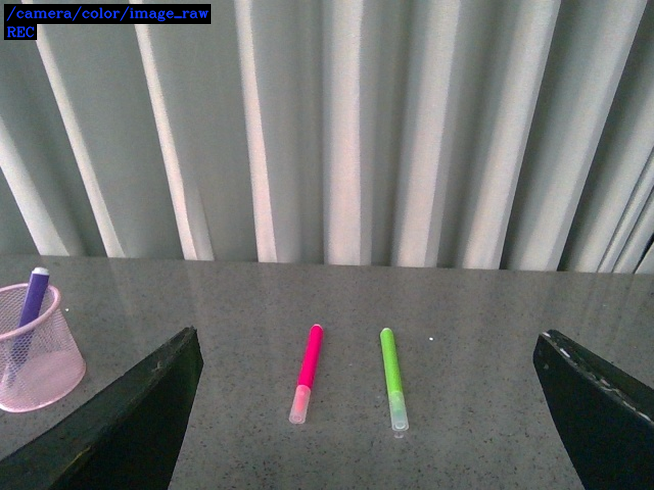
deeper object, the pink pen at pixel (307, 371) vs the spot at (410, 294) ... The spot at (410, 294)
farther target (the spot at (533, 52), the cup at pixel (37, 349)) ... The spot at (533, 52)
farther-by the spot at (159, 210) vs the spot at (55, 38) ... 18 cm
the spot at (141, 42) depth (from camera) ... 49 cm
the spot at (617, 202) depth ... 57 cm
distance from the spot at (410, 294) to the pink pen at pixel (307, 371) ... 22 cm
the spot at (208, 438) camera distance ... 38 cm
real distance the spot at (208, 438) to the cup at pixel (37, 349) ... 18 cm
